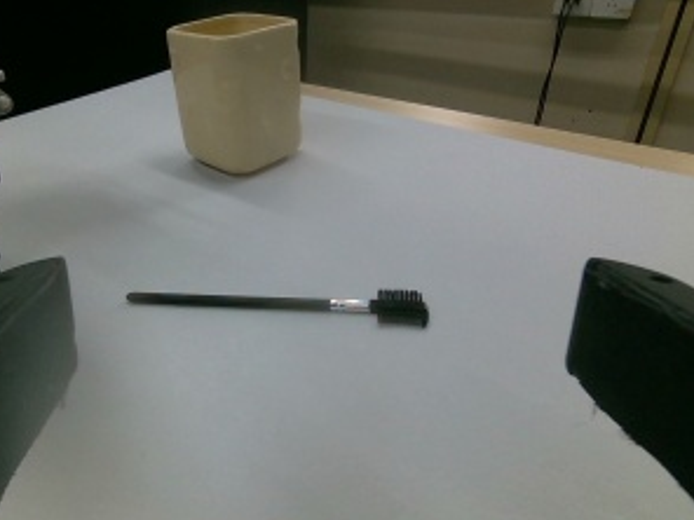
how wide the cream square cup near (x=235, y=50) is? Give it in inches. Just the number.
Answer:
3.8
closest to cam between the thin black brow brush near (x=397, y=305) and the cream square cup near (x=235, y=50)?
Answer:
thin black brow brush
